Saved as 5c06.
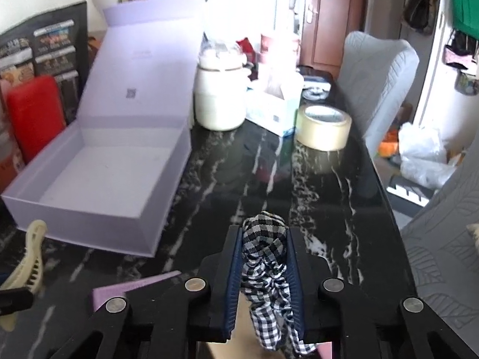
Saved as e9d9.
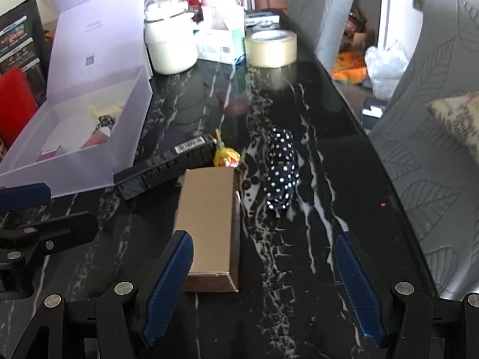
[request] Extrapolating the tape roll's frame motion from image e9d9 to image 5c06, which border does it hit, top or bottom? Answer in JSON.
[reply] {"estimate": "bottom"}
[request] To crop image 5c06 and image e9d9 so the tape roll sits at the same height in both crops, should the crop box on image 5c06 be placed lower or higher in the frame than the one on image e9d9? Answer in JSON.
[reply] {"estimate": "lower"}
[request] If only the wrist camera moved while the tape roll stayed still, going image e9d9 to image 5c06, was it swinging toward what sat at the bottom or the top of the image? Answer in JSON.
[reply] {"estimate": "the top"}
